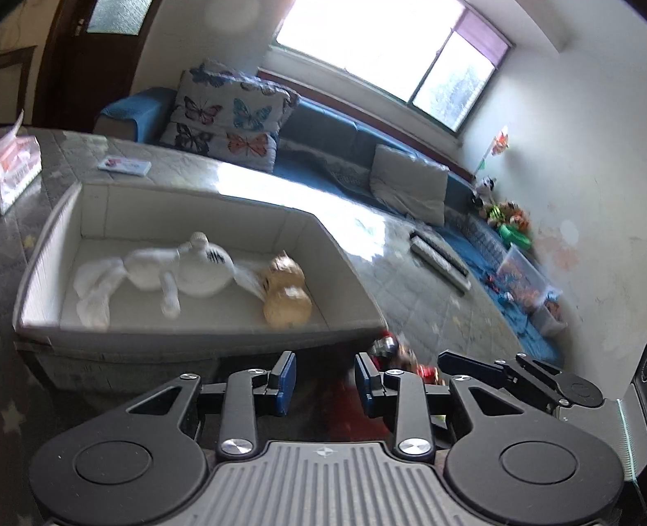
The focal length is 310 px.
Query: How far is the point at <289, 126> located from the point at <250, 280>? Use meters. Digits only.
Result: 1.694
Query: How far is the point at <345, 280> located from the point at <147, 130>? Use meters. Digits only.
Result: 1.273
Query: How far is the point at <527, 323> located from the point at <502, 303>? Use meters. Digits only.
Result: 0.222
